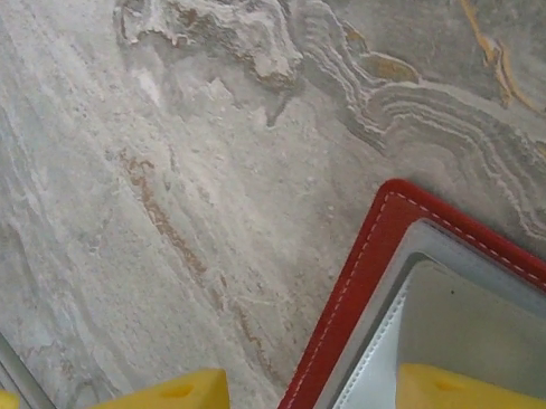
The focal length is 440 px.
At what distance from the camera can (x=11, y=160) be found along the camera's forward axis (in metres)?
0.31

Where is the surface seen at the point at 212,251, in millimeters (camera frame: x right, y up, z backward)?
(-23, -18, -167)

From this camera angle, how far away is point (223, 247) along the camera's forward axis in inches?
6.35

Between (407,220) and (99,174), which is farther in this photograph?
(99,174)

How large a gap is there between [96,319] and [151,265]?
0.264ft

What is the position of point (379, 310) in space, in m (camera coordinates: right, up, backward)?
(0.026, -0.026, -0.103)

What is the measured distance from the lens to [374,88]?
0.357 ft

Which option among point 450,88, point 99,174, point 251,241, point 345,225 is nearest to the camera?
point 450,88

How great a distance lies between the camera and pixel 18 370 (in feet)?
1.25

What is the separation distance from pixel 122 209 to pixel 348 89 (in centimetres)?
13.6

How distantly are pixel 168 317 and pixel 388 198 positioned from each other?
0.13 meters

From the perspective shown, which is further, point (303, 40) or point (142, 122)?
point (142, 122)

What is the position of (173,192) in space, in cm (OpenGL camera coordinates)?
(-3.9, 0.5, -17.8)

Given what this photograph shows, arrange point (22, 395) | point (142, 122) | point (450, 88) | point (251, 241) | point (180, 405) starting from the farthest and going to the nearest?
point (22, 395), point (142, 122), point (251, 241), point (450, 88), point (180, 405)

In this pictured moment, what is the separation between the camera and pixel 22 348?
14.58 inches

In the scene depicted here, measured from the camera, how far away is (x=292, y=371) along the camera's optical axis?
145mm

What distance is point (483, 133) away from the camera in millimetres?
91

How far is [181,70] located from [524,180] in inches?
4.79

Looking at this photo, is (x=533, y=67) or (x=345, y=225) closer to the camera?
(x=533, y=67)

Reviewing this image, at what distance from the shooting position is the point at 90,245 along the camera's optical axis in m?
0.24

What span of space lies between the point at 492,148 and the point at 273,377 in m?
0.11

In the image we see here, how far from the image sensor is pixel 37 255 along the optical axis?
306mm
